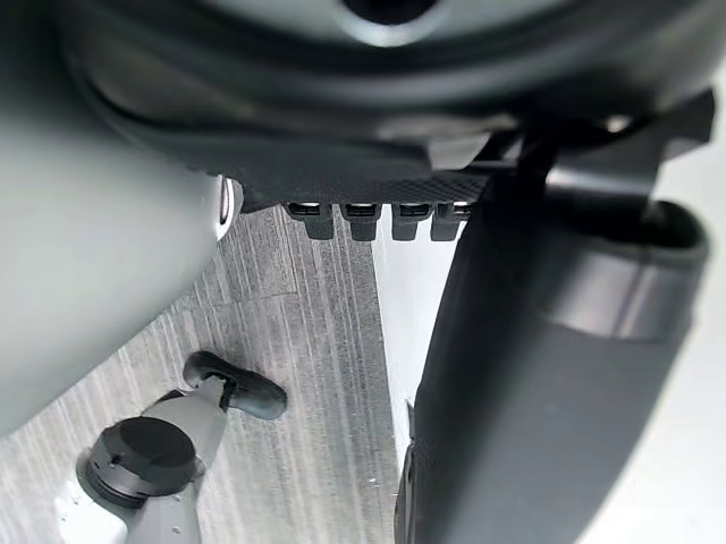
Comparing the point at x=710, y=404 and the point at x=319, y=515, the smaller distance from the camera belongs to the point at x=710, y=404.
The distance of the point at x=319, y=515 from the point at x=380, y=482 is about 14.8 cm.
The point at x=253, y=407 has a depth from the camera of 60.4 cm.
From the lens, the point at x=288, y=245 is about 60.9 cm away.
